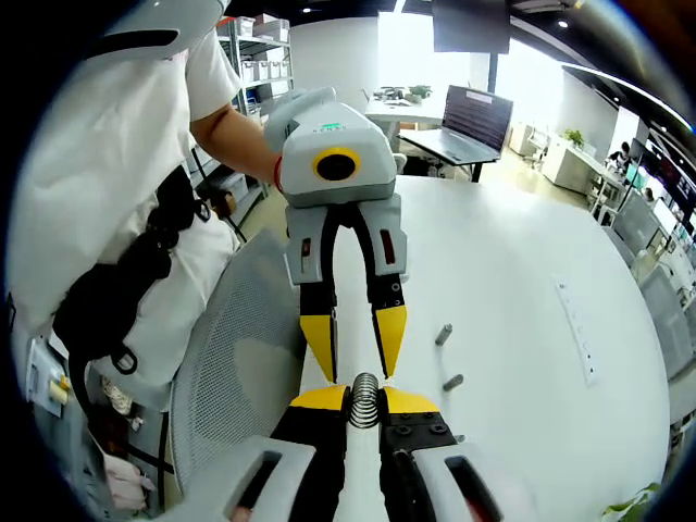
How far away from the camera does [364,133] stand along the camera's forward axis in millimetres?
102

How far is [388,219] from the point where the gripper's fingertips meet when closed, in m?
0.108

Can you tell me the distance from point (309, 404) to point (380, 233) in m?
0.115

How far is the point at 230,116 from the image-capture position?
0.228 metres

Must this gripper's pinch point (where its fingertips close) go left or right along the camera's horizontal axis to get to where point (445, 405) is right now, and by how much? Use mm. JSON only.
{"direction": "right", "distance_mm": 125}

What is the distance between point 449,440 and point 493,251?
0.536 m

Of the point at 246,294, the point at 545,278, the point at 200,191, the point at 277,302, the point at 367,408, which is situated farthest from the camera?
the point at 200,191

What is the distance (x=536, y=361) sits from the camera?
12.28 inches

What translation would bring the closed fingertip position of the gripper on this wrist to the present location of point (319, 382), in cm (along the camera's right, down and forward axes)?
(-6.6, 10.1, 19.9)

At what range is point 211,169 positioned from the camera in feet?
3.732

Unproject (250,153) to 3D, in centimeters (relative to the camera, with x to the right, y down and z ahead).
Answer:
(-14.0, -15.8, 24.1)

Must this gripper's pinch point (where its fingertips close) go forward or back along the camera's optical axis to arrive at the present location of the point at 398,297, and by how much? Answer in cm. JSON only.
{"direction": "forward", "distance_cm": 1.9}

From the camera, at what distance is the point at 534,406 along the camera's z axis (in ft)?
0.854

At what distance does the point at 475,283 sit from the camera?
1.420ft

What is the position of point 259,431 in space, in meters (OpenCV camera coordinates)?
(-0.149, 0.230, 0.262)

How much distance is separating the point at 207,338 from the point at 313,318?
209mm

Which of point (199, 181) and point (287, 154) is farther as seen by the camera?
point (199, 181)

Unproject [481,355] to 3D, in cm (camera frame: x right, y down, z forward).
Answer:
(20.7, 13.3, 33.7)

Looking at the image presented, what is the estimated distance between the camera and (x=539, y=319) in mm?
366

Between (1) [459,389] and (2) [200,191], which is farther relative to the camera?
(2) [200,191]

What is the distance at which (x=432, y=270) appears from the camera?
1.505 ft

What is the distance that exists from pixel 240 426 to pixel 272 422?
2.52 inches

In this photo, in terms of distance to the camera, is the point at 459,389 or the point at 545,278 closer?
the point at 459,389

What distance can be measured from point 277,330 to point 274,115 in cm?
32.5

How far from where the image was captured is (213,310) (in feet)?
0.880

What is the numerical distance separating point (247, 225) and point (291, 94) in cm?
191.7

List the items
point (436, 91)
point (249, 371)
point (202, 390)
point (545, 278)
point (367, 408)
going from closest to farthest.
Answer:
point (367, 408) → point (202, 390) → point (249, 371) → point (545, 278) → point (436, 91)
